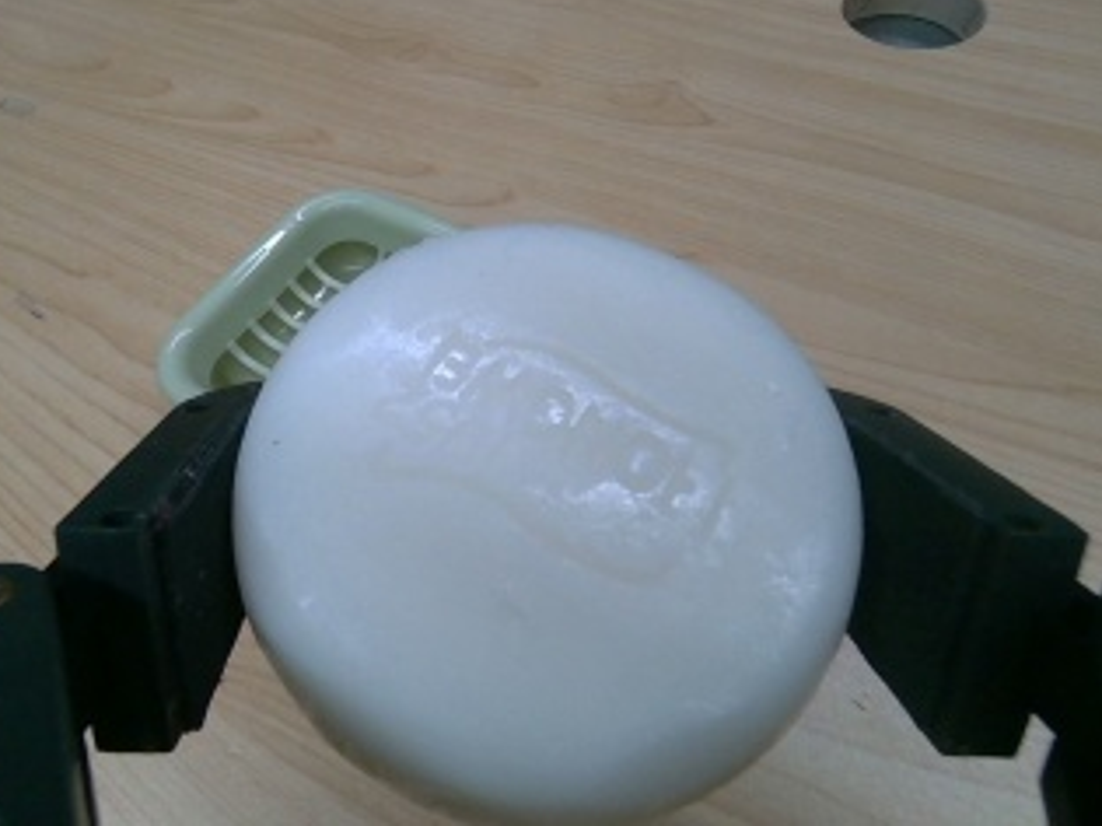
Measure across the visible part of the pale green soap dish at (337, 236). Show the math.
Actual size ≈ 8.3 cm
Edge pixels: (163, 384), (398, 201)
Size in pixels = √((398 − 163)² + (384 − 201)²) = 298 px
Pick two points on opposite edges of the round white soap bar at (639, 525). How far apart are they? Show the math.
Actual size ≈ 6.2 cm
Edge pixels: (236, 525), (858, 525)
Size in pixels = 858 − 236 = 622 px
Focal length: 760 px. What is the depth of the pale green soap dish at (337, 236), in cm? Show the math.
Depth = focal length × actual size ÷ size in pixels = 760 × 8.3 ÷ 298 = 21.2 cm
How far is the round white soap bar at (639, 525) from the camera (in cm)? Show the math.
Depth = focal length × actual size ÷ size in pixels = 760 × 6.2 ÷ 622 = 7.6 cm
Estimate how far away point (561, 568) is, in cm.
7.0
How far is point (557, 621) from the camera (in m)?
0.069
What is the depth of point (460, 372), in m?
0.078
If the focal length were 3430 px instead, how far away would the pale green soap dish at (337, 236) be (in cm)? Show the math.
Depth = focal length × actual size ÷ size in pixels = 3430 × 8.3 ÷ 298 = 95.5 cm
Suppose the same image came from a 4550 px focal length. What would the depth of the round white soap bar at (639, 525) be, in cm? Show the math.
Depth = focal length × actual size ÷ size in pixels = 4550 × 6.2 ÷ 622 = 45.4 cm
